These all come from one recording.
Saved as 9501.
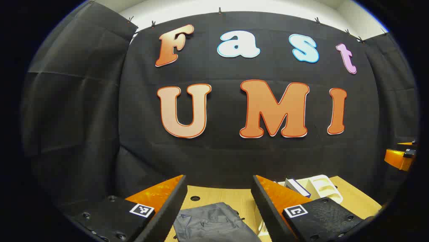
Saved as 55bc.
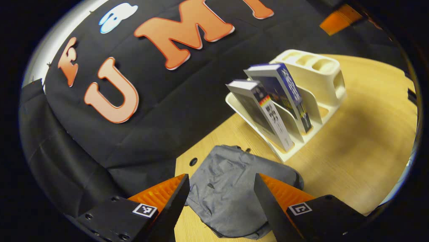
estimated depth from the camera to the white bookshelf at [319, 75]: 29.0 centimeters
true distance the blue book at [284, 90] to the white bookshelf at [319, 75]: 15.8 centimeters
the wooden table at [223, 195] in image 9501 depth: 69.5 centimeters
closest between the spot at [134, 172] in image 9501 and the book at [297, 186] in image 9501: the book at [297, 186] in image 9501
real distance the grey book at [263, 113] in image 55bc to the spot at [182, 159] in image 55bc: 61.4 centimeters
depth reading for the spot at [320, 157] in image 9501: 61.5 centimeters
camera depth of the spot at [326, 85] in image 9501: 54.4 centimeters
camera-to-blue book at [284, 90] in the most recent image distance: 29.3 centimeters
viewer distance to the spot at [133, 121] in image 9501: 74.7 centimeters
